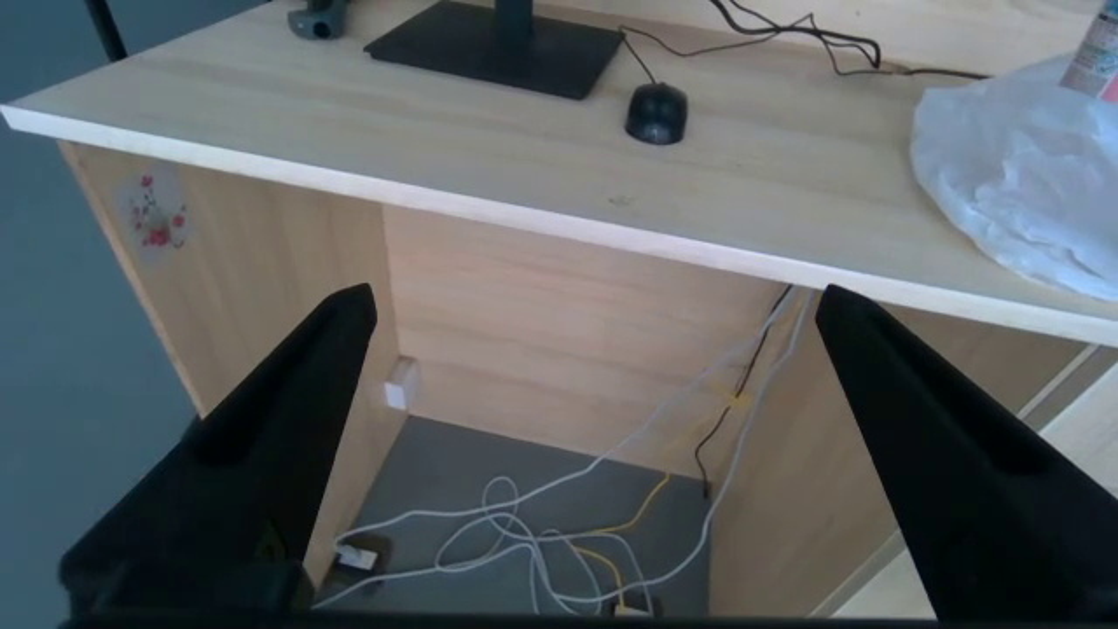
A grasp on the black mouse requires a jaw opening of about 47 millimetres.
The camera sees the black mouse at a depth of 463 millimetres.
